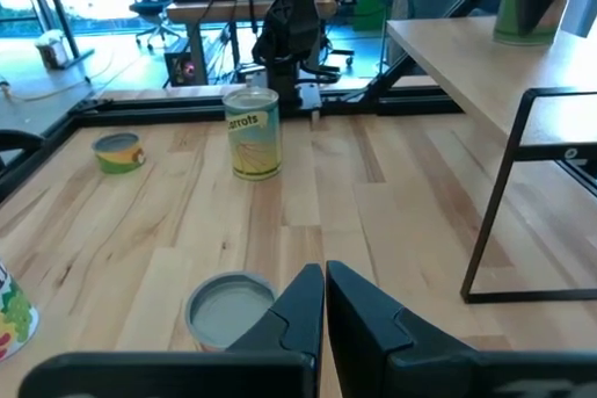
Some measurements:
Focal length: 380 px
is the yellow-green can seen at (x=250, y=103) thinner than 2.9cm across
Yes or no?
no
how long is the yellow-green can seen at (x=250, y=103)
Give it in cm. Roughly is fine.
11
